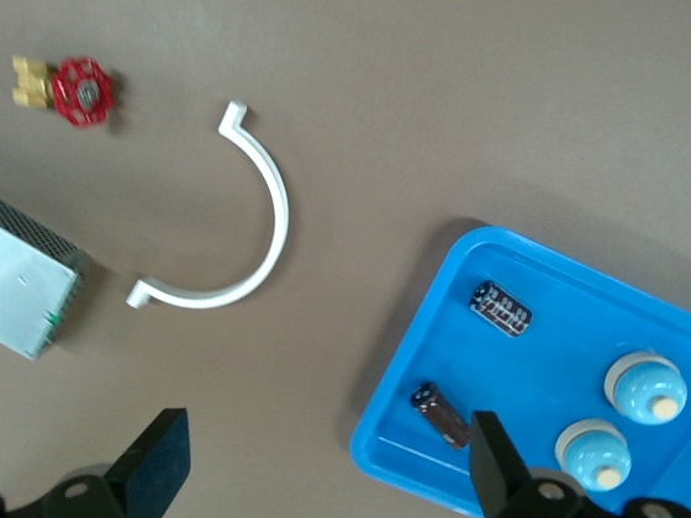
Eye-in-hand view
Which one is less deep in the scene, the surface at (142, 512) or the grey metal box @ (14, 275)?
surface at (142, 512)
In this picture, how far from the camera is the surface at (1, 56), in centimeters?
39.0
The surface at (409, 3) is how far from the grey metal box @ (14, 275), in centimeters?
38.9
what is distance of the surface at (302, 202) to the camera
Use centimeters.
40.9
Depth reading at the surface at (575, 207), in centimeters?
39.8
